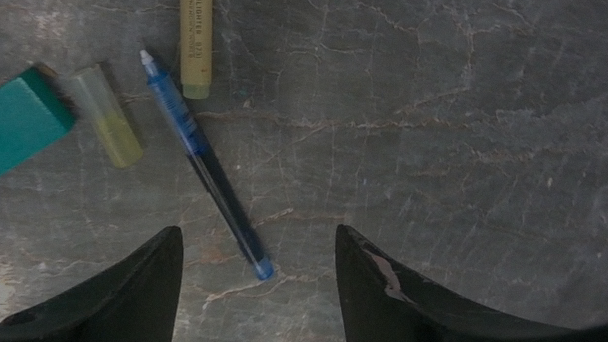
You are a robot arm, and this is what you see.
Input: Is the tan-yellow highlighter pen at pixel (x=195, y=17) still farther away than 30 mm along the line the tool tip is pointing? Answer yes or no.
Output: Yes.
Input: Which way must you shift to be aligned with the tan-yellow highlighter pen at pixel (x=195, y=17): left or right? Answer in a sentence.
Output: To bring the tool in line with the tan-yellow highlighter pen at pixel (x=195, y=17), nudge it left.
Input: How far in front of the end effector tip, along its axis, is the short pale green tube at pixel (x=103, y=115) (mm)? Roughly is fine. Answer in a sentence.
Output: The short pale green tube at pixel (x=103, y=115) lies ahead of the gripper tips, along the gripper axis, by 40 mm.
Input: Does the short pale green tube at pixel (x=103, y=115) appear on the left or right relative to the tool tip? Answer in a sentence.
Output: To line up with the short pale green tube at pixel (x=103, y=115), the gripper must shift left.
